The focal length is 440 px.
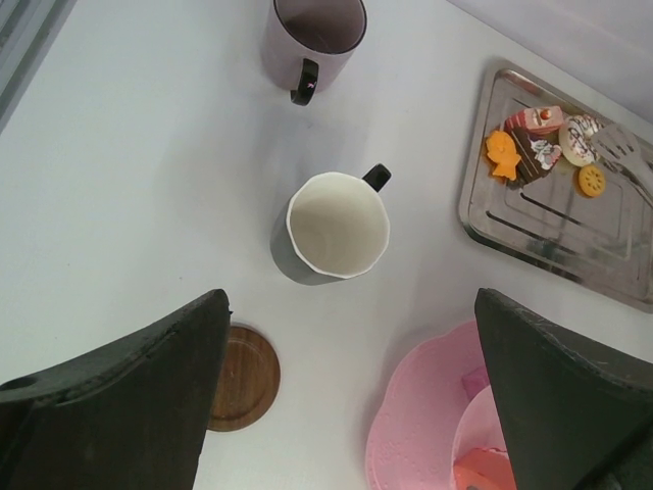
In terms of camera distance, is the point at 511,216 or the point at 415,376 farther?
the point at 511,216

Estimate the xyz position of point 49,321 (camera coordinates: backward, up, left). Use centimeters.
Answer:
(-36.8, -6.2, 22.3)

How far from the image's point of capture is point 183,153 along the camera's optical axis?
425 millimetres

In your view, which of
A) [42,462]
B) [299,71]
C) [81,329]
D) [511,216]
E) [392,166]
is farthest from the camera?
[511,216]

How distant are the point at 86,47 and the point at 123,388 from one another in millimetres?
432

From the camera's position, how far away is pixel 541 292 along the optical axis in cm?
52.5

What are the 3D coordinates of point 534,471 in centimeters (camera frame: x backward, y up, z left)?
(-10.0, -5.4, -4.9)

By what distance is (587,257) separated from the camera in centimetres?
55.6

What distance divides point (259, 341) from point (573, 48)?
1.842 ft

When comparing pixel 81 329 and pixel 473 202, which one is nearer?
pixel 81 329

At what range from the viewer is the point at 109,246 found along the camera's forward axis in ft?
1.283

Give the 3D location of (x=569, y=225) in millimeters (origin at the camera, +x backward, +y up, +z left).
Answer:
(-558, 26, -323)

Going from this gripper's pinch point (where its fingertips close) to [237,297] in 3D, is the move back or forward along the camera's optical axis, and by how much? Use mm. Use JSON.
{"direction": "forward", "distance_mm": 266}

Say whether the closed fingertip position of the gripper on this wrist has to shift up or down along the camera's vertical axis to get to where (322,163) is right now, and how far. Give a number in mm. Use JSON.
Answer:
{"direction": "up", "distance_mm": 104}

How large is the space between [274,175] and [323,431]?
254mm

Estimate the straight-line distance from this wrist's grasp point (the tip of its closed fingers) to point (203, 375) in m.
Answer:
0.053

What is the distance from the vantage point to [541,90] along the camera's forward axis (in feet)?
1.899

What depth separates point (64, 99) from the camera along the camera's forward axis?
403 millimetres

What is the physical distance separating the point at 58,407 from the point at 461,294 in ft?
1.526

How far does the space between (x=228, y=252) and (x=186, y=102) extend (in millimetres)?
153

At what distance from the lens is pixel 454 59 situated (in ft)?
1.802

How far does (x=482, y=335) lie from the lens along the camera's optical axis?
0.461 feet

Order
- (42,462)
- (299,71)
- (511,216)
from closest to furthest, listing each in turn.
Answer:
(42,462)
(299,71)
(511,216)

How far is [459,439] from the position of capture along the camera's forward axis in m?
0.333

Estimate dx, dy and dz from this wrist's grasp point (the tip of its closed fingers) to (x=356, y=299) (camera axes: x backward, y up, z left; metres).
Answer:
(-0.301, -0.038, -0.023)
